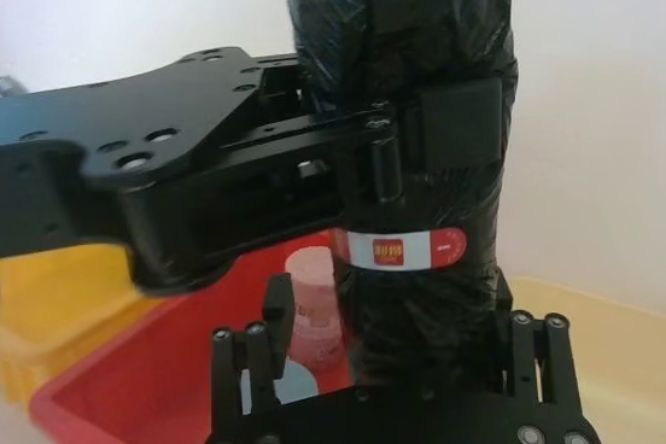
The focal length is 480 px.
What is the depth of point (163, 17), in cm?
52.9
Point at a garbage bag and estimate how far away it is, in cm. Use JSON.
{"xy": [397, 16], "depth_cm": 9.4}
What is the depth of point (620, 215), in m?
0.373
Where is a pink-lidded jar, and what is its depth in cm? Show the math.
Location: (316, 348)
Edge pixels: (311, 247), (316, 369)
Size in pixels = √((316 − 311)² + (369 − 247)²) = 122 px
Physical size ≈ 9.1 cm
Depth = focal length × physical size ÷ size in pixels = 480 × 9.1 ÷ 122 = 35.8 cm
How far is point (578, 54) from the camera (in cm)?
33.3
